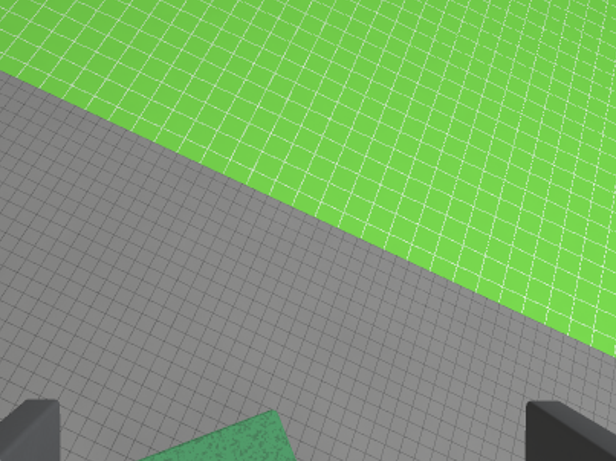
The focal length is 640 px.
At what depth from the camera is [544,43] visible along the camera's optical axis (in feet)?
5.000

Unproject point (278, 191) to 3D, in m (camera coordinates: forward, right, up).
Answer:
(1.158, -0.055, 0.071)

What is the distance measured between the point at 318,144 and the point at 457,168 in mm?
285

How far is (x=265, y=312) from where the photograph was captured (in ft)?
1.330

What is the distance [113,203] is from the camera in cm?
40.7

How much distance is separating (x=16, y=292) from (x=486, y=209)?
3.432 feet

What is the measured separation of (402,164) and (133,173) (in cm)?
89.8

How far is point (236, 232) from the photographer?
1.389 ft

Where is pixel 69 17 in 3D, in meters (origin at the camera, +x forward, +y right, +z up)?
(1.192, -0.459, 0.412)

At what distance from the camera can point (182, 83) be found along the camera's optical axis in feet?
3.938

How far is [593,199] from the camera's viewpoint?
1359 millimetres

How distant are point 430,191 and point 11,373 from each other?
1.004 m

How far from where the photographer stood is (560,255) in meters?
1.273

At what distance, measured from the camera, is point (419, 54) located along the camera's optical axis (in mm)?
1403

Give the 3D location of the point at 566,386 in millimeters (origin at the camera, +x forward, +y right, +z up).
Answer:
(445, 171, -105)

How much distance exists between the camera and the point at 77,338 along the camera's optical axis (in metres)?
0.364
